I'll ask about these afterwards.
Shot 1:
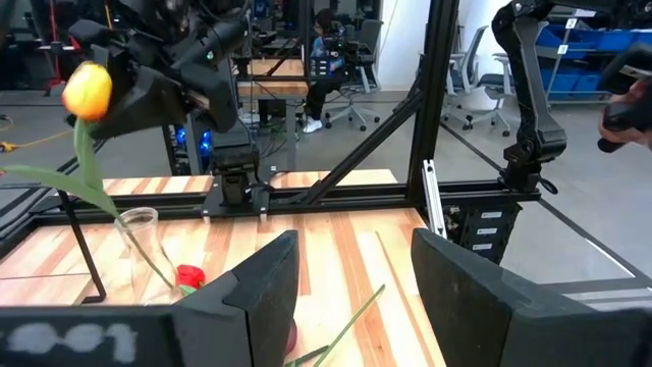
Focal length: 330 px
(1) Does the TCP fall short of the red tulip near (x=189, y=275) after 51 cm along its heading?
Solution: No
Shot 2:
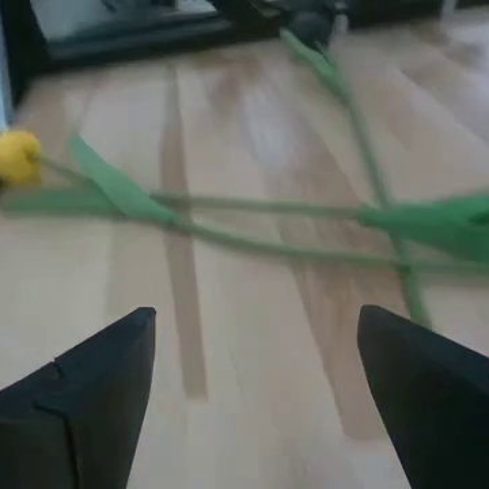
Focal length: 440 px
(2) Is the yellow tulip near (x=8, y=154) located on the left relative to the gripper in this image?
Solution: Yes
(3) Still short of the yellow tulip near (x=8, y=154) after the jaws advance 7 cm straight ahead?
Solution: Yes
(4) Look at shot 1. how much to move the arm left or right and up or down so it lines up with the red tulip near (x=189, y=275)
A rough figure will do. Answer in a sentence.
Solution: The lateral and vertical move bringing the gripper in line with the red tulip near (x=189, y=275) is 21 cm to the left and 22 cm down.
